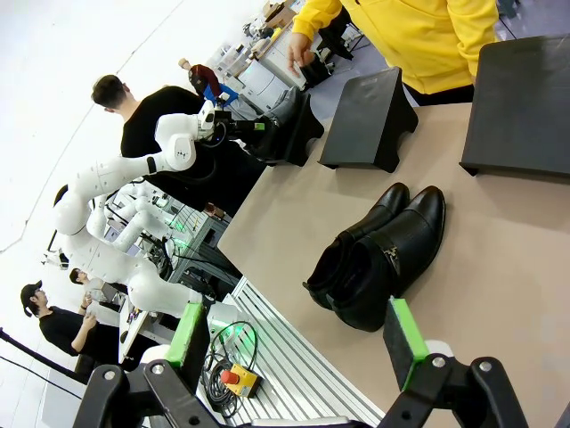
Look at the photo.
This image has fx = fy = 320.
farther-by the spot at pixel column 310, row 237 vs the spot at pixel column 510, row 286 = 17 inches.
the yellow emergency-stop box located at column 241, row 382 camera distance = 32 inches.
d(the yellow emergency-stop box located at column 241, row 382, the spot at pixel column 264, row 409) = 4 inches.
nearer the camera, the spot at pixel column 500, row 144 or the spot at pixel column 279, row 20 = The spot at pixel column 500, row 144.
lens-to-spot at pixel column 464, row 337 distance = 15 inches.
